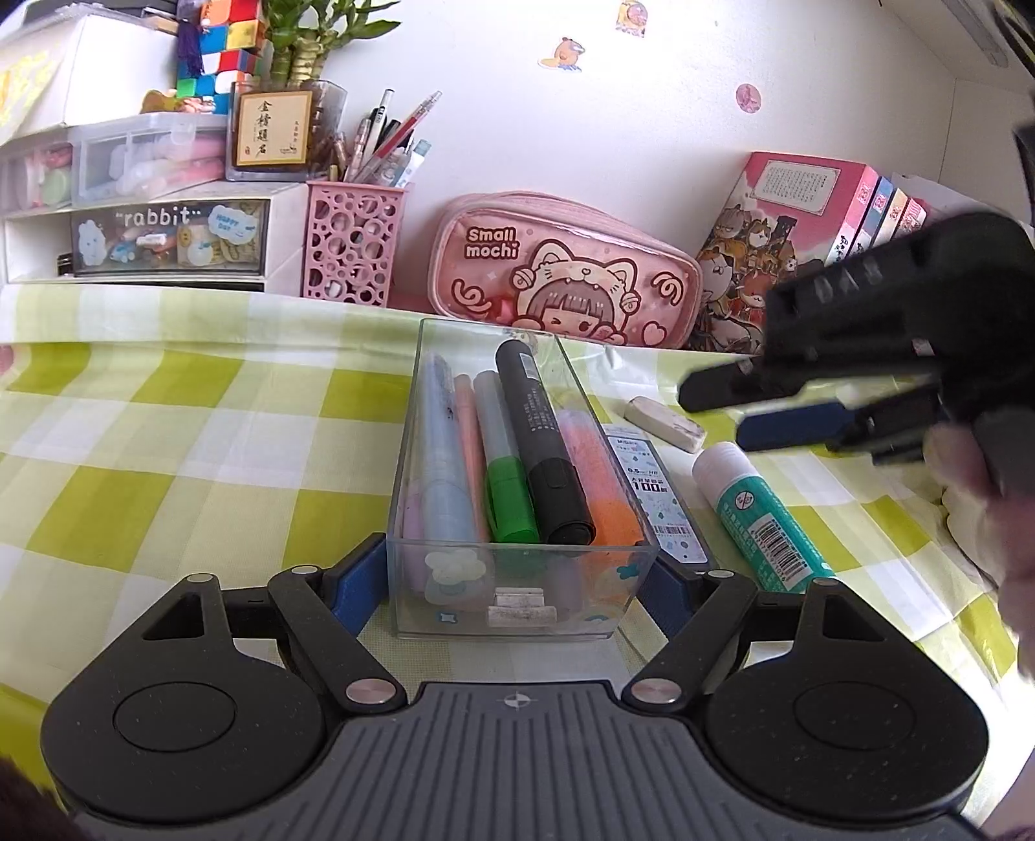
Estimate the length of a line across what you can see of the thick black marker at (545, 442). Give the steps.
Real size ≈ 1.8 cm
Edge pixels: (517, 451), (563, 438)
Size in the image = √((563 − 517)² + (451 − 438)²) = 48 px
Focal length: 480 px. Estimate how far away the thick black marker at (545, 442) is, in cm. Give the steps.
Distance from the camera = focal length × real size / size in the image = 480 × 1.8 / 48 = 18.0 cm
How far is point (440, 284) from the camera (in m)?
0.34
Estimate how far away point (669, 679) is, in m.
0.06
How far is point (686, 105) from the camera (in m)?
0.35
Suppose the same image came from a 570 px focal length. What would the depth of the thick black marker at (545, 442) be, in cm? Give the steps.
Distance from the camera = focal length × real size / size in the image = 570 × 1.8 / 48 = 21.4 cm
